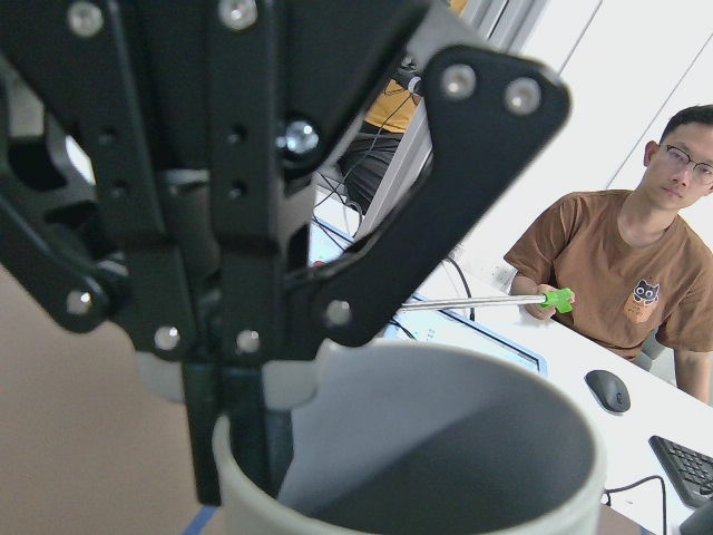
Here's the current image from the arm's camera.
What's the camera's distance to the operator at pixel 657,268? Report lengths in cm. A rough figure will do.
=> 139
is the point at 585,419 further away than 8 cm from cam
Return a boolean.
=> True
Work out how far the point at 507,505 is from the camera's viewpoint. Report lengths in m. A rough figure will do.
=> 0.14
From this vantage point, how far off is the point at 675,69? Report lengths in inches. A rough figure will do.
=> 80
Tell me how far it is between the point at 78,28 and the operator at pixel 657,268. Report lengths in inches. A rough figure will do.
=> 61
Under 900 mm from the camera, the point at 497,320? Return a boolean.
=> False
